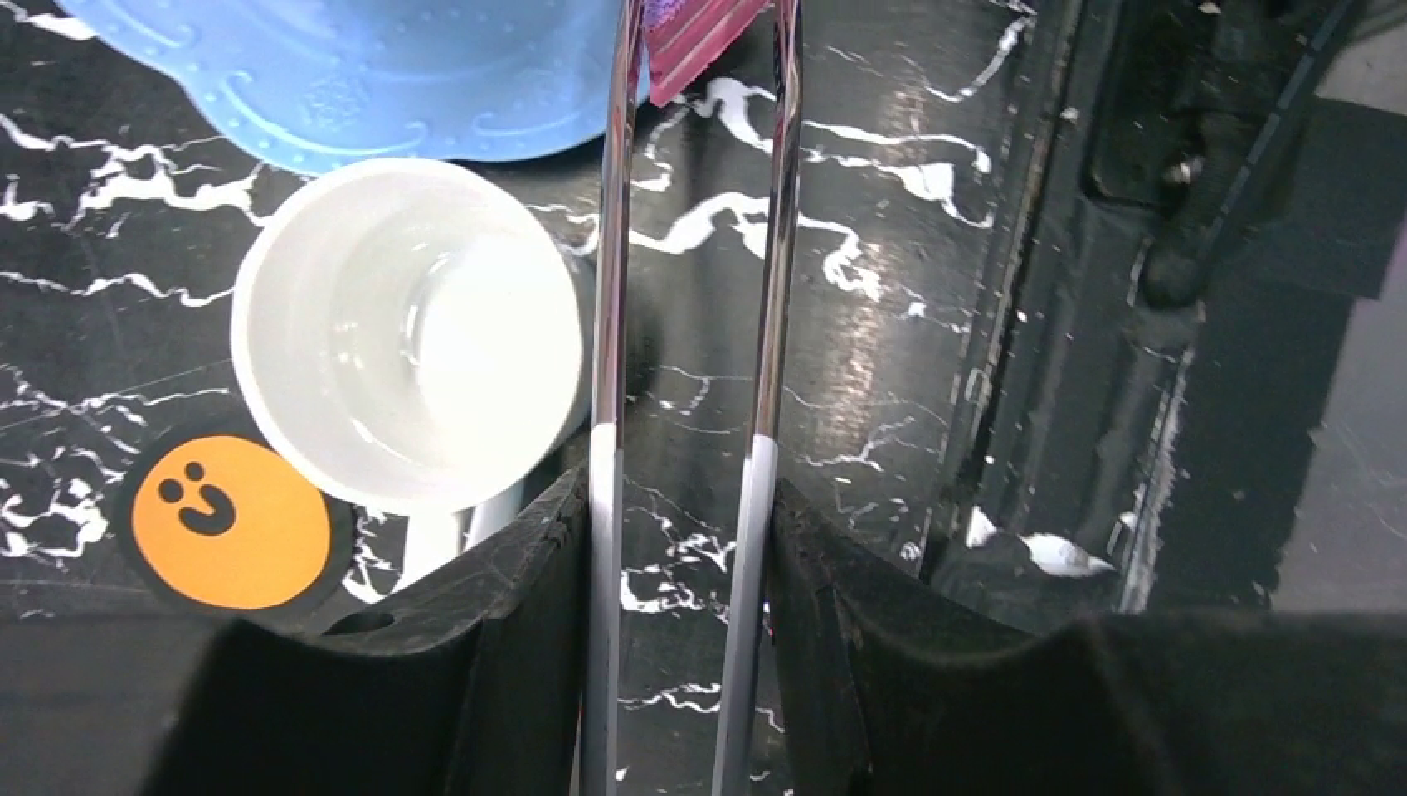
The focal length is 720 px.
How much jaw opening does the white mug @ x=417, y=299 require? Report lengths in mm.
About 88 millimetres.
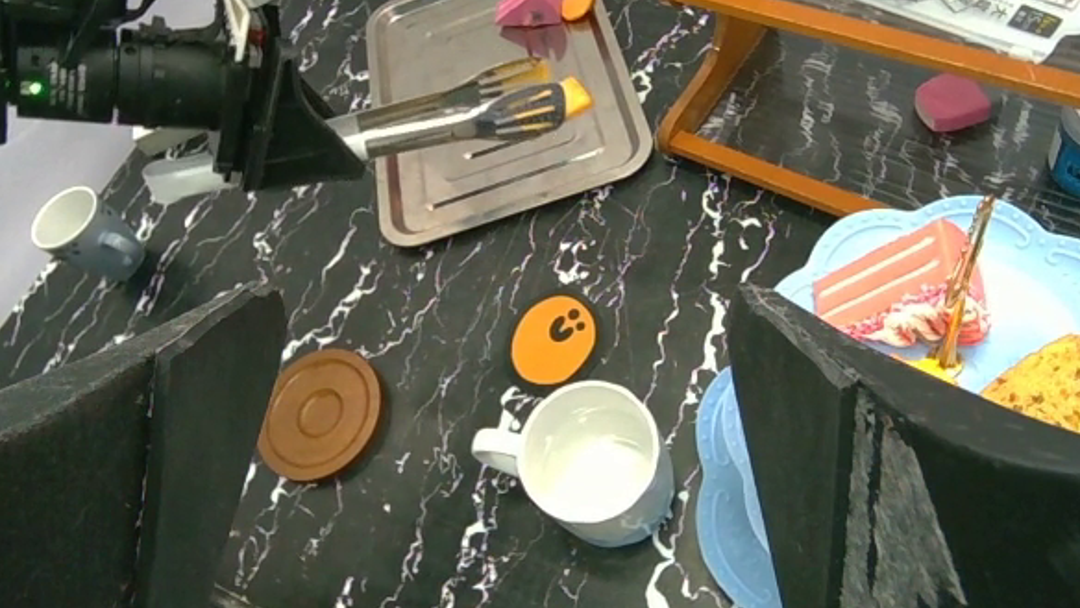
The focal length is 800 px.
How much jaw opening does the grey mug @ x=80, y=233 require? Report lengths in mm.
About 62 millimetres.
